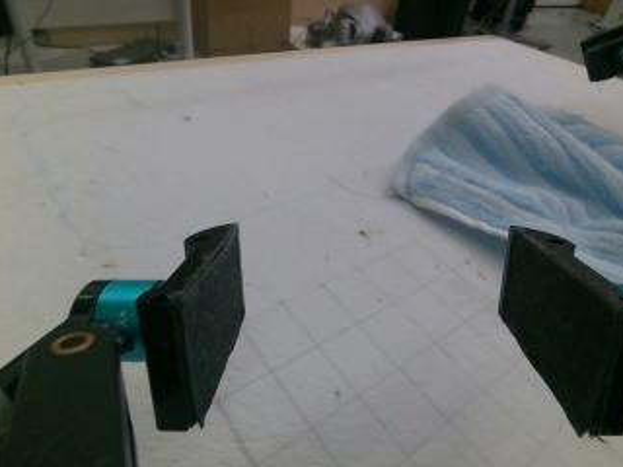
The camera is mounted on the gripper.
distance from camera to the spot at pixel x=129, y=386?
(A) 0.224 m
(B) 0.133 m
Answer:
B
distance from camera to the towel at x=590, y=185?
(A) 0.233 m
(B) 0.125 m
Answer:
A
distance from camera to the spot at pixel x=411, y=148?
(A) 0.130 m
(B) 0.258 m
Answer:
B
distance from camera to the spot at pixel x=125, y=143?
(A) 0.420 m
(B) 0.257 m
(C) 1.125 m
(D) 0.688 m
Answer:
B
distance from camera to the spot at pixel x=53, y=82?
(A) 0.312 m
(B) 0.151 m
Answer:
A
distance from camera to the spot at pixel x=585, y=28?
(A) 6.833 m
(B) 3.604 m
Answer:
B
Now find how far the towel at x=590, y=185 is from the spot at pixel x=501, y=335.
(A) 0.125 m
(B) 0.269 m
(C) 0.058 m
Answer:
A
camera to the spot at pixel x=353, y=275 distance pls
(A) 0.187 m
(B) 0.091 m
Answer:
A
